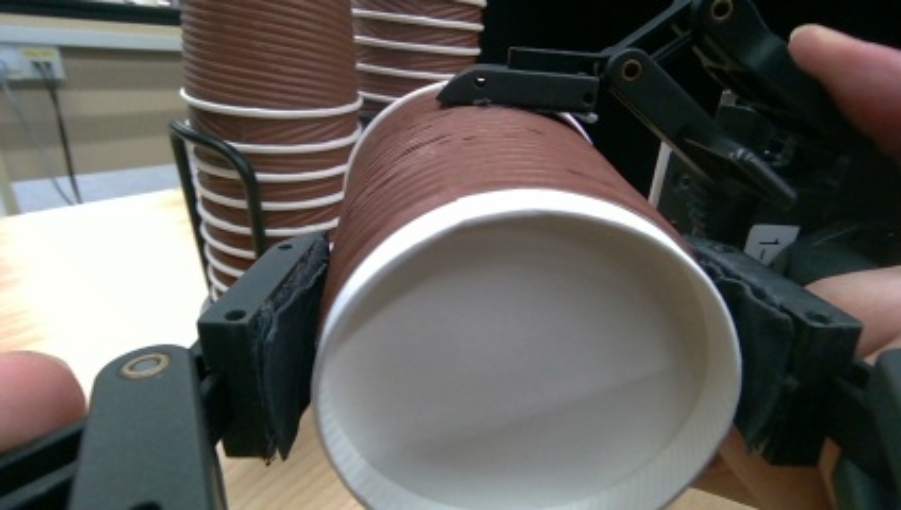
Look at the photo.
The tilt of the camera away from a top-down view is 65°.
